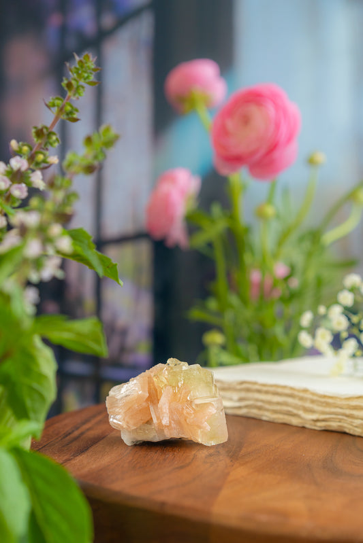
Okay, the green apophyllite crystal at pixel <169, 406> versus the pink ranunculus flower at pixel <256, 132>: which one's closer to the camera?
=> green apophyllite crystal
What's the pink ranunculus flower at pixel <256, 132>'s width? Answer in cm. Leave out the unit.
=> 5.6
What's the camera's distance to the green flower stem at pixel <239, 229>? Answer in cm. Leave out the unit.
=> 52.5
